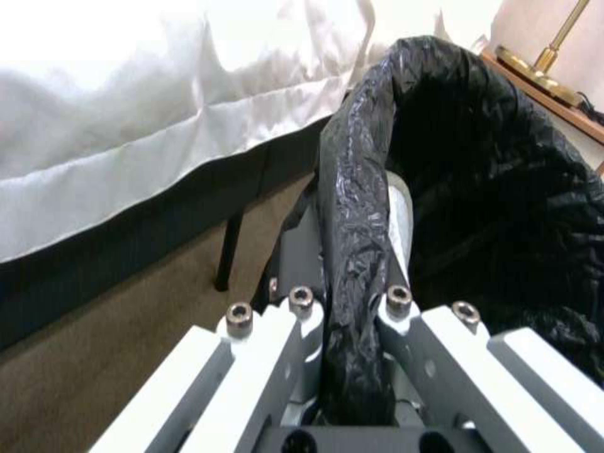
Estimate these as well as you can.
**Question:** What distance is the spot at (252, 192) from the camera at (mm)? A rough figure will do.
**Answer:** 459 mm.

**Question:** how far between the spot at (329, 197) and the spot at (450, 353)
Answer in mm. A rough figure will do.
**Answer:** 59 mm.

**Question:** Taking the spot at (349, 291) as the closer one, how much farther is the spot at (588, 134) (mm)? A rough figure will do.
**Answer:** 570 mm.

